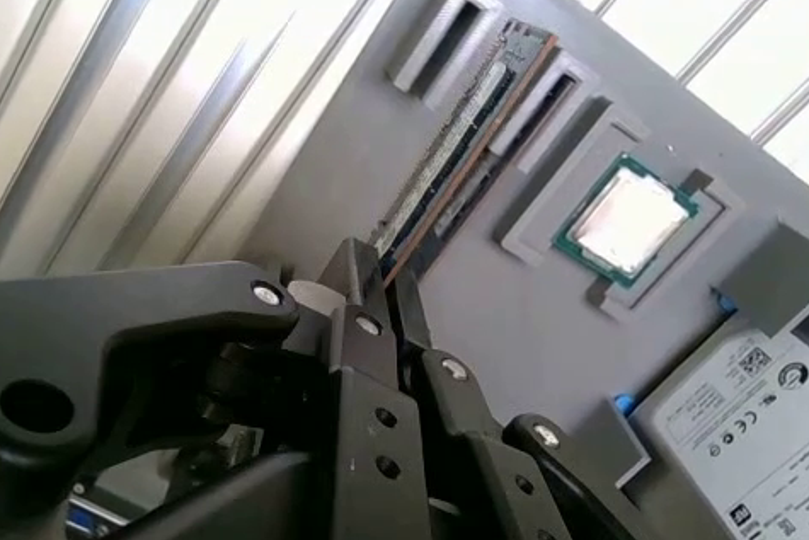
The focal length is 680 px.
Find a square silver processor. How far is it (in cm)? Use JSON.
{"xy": [636, 213], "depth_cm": 22.9}
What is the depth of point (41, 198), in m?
0.239
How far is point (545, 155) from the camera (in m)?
0.225
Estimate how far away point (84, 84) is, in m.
0.221
